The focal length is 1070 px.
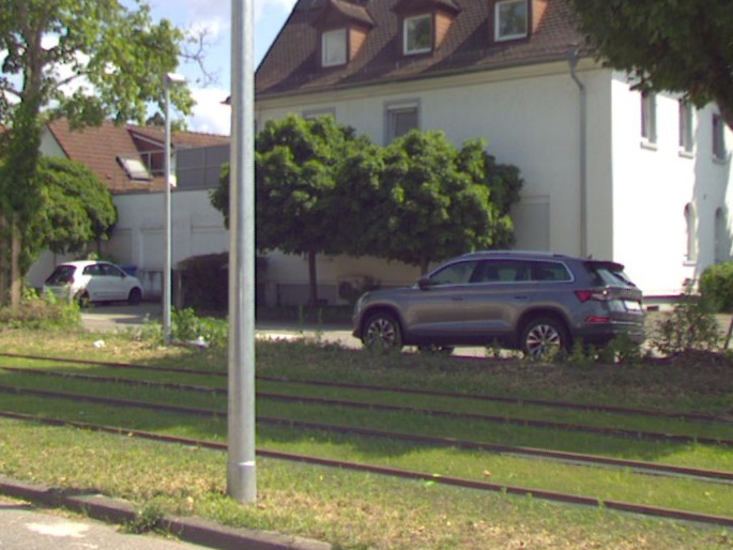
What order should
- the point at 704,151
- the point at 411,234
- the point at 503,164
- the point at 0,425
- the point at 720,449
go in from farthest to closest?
the point at 704,151, the point at 503,164, the point at 411,234, the point at 0,425, the point at 720,449

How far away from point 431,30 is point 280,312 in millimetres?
9397

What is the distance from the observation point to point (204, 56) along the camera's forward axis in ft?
74.1

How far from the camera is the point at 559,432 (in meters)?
11.8

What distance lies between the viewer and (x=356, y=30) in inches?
1329

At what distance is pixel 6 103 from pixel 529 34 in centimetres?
1558

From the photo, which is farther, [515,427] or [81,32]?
[81,32]

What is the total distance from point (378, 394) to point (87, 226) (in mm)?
26143

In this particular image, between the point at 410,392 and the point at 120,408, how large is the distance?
402 centimetres

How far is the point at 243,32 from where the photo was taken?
681 cm

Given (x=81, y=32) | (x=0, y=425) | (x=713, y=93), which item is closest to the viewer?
(x=0, y=425)

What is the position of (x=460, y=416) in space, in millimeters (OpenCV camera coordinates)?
(1095, 1639, 13018)

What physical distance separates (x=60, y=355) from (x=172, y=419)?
29.6 feet

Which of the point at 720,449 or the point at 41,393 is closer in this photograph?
the point at 720,449

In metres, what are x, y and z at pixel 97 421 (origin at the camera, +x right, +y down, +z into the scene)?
(-3.23, 1.70, 12.62)

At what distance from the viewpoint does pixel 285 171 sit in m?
27.7

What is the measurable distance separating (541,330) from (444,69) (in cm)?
1621

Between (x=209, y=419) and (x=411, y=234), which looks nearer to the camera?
(x=209, y=419)

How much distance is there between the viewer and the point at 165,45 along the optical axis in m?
22.4

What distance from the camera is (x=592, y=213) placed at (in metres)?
27.2

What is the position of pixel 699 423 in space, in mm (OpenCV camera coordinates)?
(3611, 1561, 12200)

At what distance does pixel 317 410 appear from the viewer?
45.1 feet

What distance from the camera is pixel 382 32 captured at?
33589 millimetres
